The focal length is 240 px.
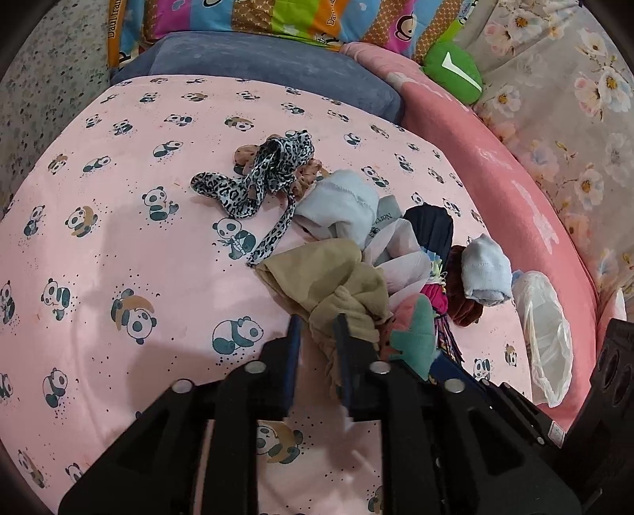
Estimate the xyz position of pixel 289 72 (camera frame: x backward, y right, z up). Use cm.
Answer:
(-43.2, -6.5, 41.6)

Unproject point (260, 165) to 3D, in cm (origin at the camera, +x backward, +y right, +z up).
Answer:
(-15.9, -4.0, 6.4)

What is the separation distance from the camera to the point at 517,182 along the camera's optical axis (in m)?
0.51

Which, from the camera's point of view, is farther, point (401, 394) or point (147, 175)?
point (147, 175)

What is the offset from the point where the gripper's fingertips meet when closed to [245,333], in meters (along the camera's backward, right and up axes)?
(-0.011, -0.045, -0.013)

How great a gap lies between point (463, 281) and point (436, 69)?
1.22 meters

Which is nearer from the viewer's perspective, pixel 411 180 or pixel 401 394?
pixel 401 394

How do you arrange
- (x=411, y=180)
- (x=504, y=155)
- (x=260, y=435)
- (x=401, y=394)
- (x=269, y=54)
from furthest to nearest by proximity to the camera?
(x=504, y=155)
(x=269, y=54)
(x=411, y=180)
(x=260, y=435)
(x=401, y=394)

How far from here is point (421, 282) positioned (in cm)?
15.0

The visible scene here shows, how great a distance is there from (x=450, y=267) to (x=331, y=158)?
0.564 ft

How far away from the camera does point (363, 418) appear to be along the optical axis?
67mm

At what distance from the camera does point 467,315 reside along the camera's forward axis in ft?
0.66

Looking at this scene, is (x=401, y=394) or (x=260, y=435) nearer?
(x=401, y=394)

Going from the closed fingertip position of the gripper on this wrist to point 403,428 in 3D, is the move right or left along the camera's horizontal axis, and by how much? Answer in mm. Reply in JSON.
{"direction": "right", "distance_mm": 23}

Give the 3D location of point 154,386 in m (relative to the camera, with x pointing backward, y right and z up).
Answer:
(-0.104, -0.095, -0.075)

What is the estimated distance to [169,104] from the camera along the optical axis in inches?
8.91

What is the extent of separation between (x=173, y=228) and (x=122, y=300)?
65 mm

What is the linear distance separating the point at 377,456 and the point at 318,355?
0.292ft

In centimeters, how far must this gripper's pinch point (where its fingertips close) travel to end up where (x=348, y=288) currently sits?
2.7

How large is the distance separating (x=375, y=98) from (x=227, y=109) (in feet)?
1.68

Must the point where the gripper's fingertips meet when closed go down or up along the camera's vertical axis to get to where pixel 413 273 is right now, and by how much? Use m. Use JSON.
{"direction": "up", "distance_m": 0.024}

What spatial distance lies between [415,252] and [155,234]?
18.7 centimetres

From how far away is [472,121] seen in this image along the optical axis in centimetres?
65.6

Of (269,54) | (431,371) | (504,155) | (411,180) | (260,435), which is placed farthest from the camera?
(504,155)

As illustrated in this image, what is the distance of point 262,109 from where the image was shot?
27.1 cm

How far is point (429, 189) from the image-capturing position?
31.4cm

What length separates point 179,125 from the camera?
211mm
